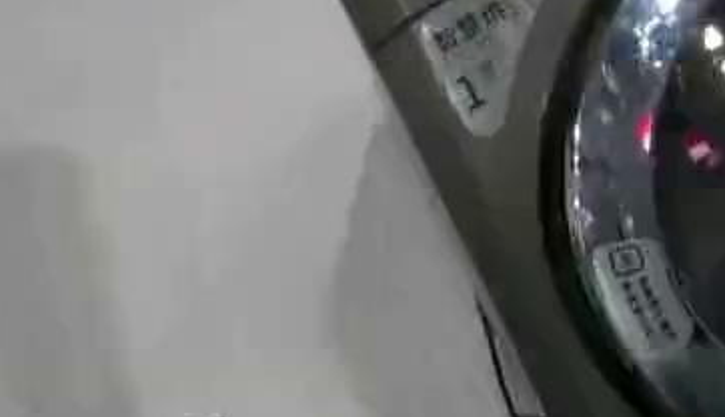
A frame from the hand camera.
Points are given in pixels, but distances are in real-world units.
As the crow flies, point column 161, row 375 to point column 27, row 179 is 56.4 cm.
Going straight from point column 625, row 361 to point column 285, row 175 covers 104.8 cm.
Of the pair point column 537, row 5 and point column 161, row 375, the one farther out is point column 161, row 375.
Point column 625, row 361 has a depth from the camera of 55.1 cm.
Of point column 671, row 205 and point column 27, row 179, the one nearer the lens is point column 671, row 205.
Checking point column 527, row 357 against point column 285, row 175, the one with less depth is point column 527, row 357.
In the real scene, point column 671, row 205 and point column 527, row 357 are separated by 18.9 cm, point to point.
